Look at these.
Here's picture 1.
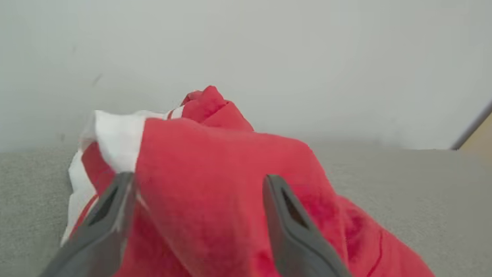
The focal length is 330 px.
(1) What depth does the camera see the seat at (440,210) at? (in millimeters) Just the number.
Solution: 368
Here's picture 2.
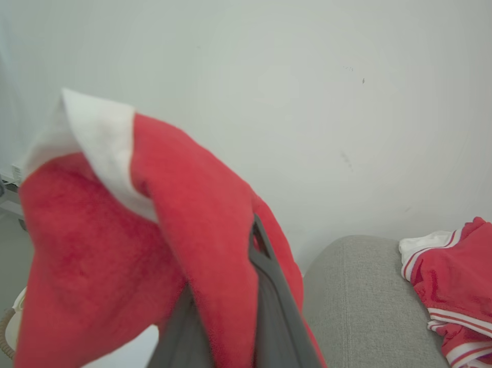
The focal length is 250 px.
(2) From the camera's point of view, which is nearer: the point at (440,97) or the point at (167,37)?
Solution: point at (440,97)
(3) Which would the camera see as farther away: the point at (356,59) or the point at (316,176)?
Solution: point at (316,176)
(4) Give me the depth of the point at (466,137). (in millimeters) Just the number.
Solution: 479
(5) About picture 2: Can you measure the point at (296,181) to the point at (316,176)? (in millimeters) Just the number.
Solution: 51
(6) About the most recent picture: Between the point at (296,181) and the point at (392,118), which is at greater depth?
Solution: point at (296,181)
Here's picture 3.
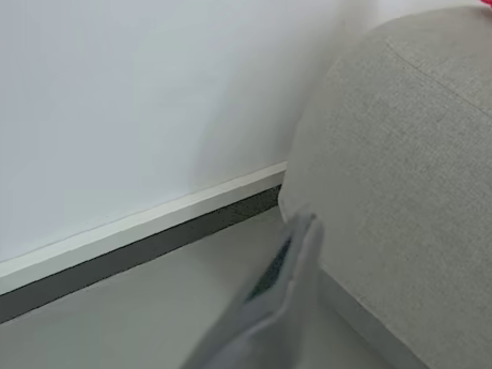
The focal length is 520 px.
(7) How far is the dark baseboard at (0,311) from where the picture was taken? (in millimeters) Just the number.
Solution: 554
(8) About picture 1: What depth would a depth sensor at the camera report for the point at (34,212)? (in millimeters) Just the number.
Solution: 177
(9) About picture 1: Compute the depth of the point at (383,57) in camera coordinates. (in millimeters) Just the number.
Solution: 612
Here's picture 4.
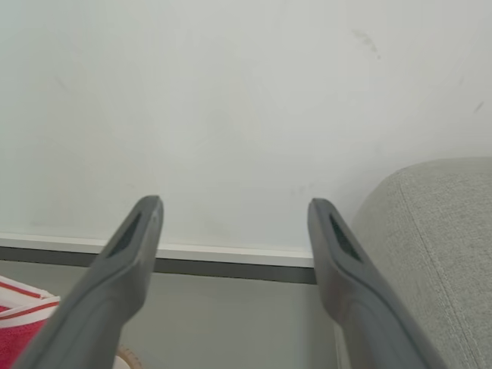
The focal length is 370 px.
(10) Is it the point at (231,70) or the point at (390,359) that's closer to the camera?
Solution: point at (390,359)
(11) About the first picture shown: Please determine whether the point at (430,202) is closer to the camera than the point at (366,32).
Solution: yep
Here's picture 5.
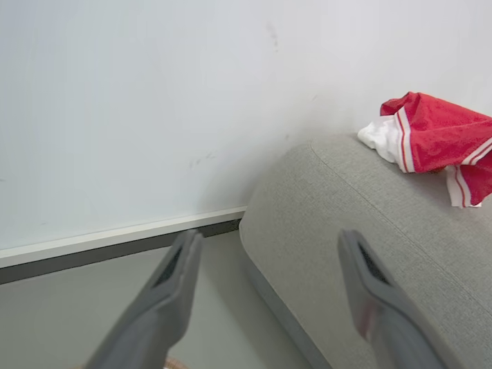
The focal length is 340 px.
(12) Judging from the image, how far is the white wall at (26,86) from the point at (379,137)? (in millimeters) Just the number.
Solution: 479
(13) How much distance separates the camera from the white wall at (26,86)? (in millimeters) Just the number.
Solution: 389
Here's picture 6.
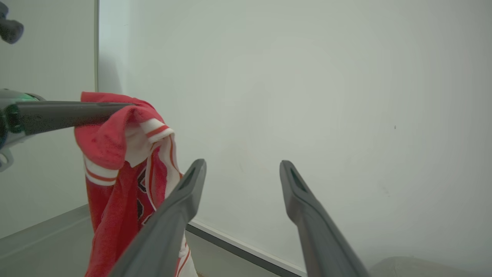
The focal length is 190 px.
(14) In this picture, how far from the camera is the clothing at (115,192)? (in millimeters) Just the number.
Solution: 148
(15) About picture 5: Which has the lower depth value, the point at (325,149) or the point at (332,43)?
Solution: point at (325,149)
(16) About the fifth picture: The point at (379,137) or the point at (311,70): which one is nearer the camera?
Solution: point at (379,137)
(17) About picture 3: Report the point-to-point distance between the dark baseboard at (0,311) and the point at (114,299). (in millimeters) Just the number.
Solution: 97
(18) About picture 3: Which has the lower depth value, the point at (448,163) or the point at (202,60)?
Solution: point at (448,163)
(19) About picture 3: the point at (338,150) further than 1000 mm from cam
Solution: nope
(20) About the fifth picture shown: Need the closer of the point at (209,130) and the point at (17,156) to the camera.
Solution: point at (17,156)
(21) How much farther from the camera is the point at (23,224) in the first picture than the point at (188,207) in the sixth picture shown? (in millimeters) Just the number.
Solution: 86
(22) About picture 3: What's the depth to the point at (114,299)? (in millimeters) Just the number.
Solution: 600
